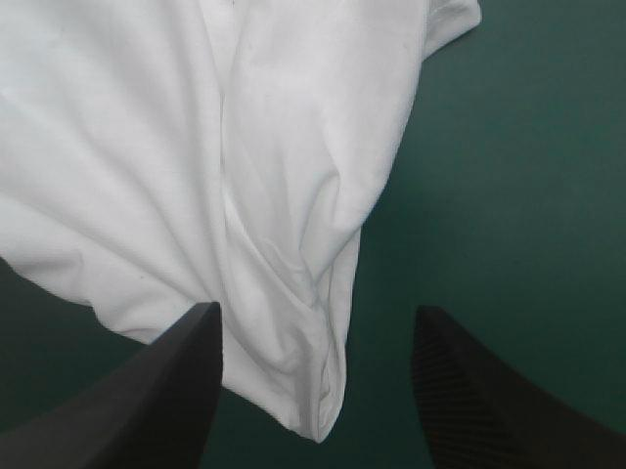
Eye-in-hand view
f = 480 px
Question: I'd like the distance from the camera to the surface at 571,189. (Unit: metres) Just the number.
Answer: 0.23

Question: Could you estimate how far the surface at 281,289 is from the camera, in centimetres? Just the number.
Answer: 21

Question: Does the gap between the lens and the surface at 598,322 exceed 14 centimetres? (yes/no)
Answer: yes

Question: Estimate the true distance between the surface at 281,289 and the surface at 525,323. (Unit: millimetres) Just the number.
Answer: 127

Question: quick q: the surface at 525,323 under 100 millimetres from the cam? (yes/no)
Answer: no

